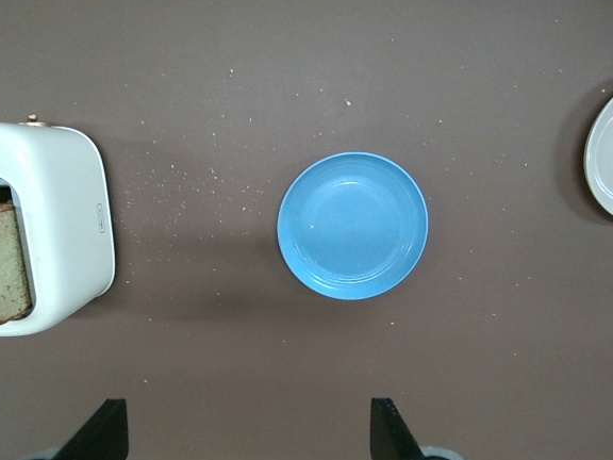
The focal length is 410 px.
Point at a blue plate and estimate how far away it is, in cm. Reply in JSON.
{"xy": [353, 216], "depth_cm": 55.7}
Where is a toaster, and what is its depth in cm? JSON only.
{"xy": [44, 166], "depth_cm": 41.4}
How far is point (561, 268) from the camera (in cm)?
57.8
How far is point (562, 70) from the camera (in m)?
0.520
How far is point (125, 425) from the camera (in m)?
0.152
